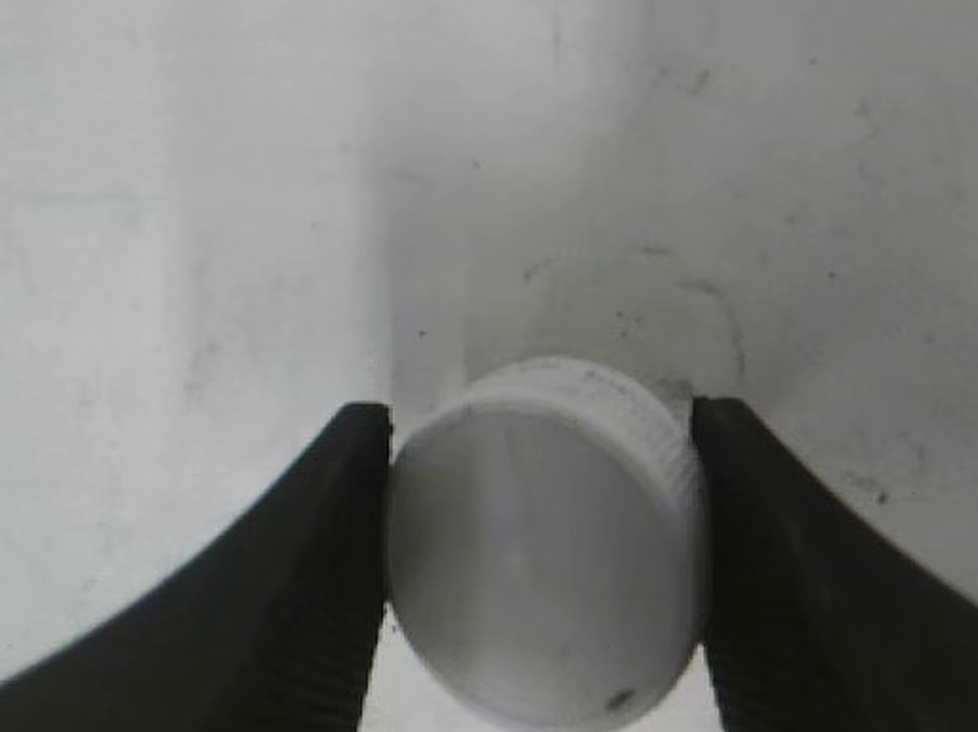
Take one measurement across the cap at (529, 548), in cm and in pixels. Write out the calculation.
True size ≈ 3.6 cm
Opposite edges: (387, 548), (704, 548)
Apparent size = 704 − 387 = 317 px
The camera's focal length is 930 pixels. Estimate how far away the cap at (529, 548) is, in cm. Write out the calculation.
Distance = focal length × true size ÷ apparent size = 930 × 3.6 ÷ 317 = 10.6 cm
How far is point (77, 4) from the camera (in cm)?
13.1
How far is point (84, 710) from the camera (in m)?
0.061
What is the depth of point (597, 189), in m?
0.125
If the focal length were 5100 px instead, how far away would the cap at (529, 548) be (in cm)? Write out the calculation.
Distance = focal length × true size ÷ apparent size = 5100 × 3.6 ÷ 317 = 57.9 cm
